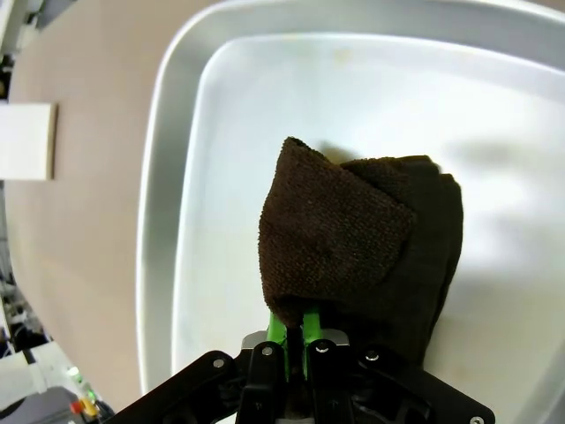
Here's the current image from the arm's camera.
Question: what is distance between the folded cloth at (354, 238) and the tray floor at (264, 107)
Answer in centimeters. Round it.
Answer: 10

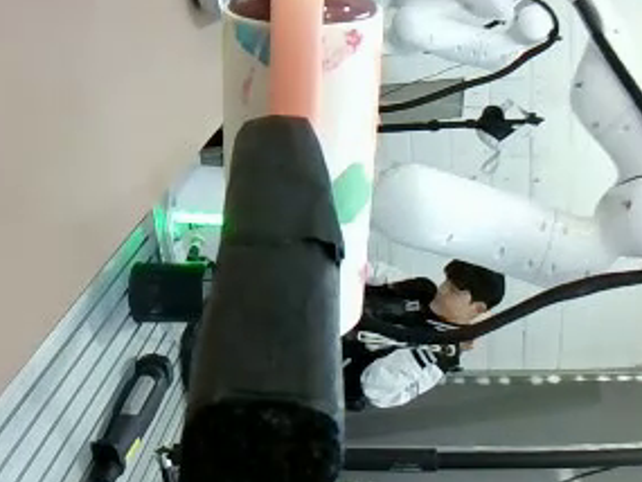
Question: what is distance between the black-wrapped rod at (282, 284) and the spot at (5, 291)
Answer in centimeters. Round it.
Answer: 36

